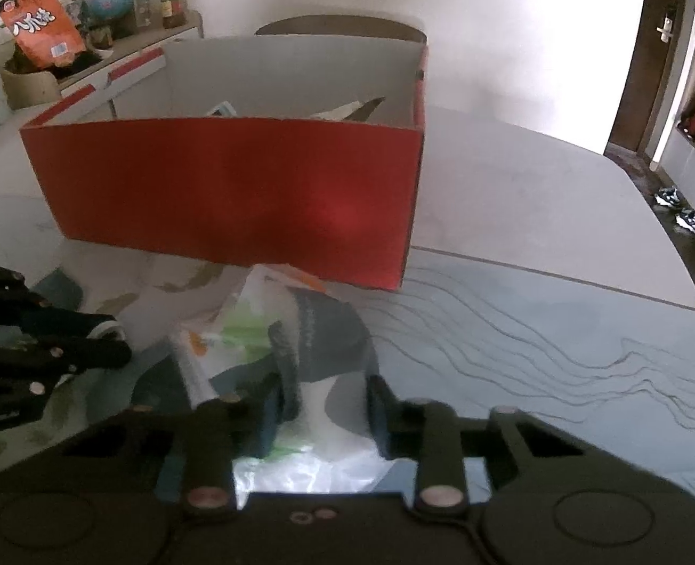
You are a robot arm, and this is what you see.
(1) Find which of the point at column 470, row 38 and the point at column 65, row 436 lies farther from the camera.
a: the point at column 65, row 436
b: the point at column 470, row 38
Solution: b
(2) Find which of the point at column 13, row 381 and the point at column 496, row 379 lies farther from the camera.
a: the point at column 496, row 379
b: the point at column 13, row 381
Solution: a
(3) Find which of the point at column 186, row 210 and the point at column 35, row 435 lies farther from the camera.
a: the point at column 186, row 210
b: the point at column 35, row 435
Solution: a
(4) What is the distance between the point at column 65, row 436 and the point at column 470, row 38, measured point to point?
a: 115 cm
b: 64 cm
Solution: a
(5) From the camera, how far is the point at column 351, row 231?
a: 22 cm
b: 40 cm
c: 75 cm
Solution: a
